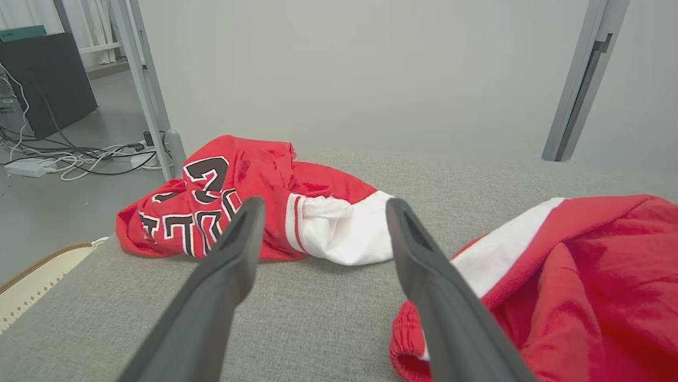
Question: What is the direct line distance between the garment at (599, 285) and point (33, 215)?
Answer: about 1386mm

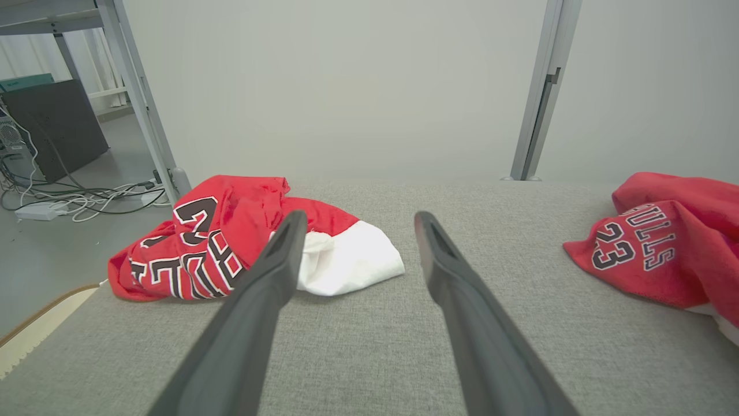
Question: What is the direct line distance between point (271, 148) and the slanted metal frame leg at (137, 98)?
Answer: about 437mm

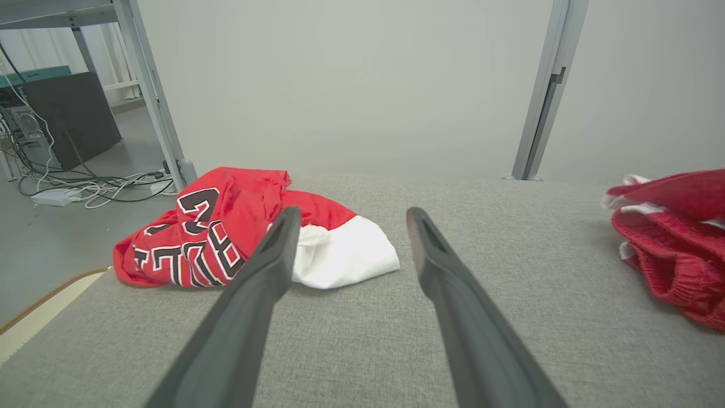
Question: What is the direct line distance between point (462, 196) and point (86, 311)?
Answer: about 422mm

